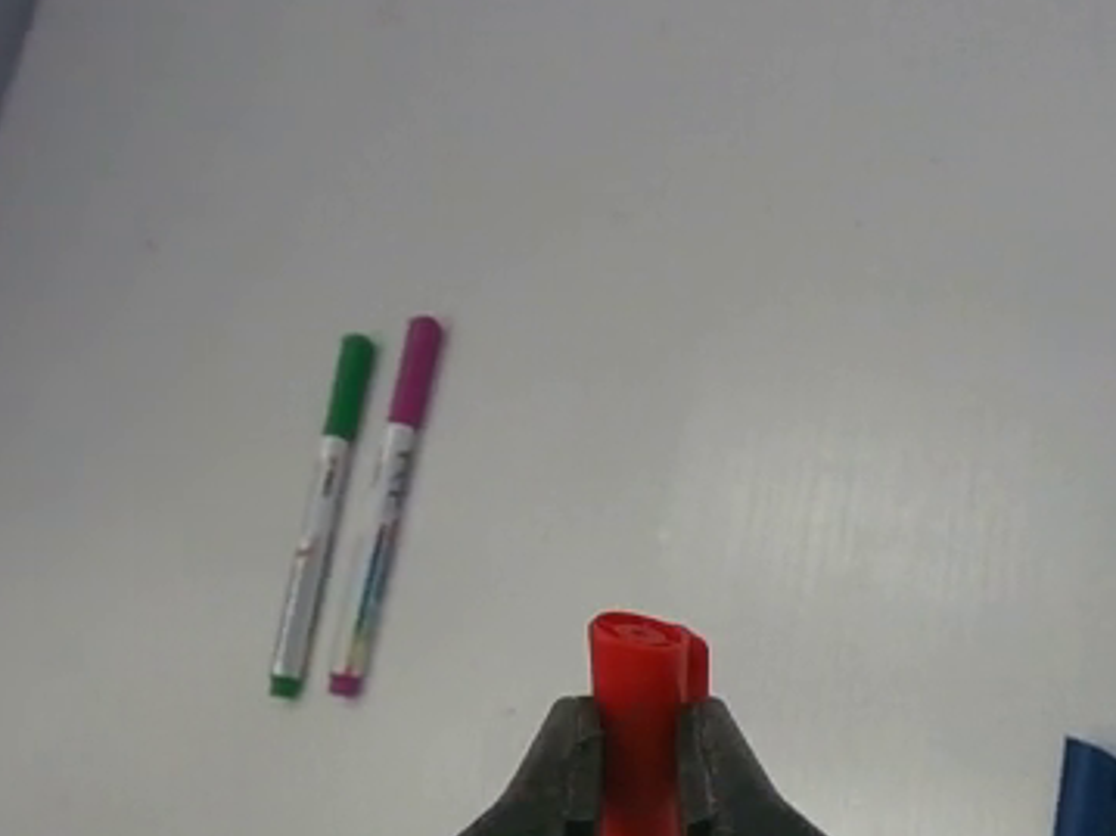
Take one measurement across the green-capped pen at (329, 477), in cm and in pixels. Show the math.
Real span: about 14.0 cm
Edge pixels: (282, 694), (361, 335)
Span in the image = sqrt((361 - 282)^2 + (694 - 335)^2) = 368 px
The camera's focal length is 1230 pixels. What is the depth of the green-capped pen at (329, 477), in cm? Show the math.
Depth = focal length * real span / span in the image = 1230 * 14.0 / 368 = 46.8 cm
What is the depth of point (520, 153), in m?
0.46
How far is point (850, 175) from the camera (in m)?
0.36
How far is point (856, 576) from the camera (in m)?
0.33
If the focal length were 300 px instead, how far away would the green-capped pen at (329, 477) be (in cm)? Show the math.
Depth = focal length * real span / span in the image = 300 * 14.0 / 368 = 11.4 cm
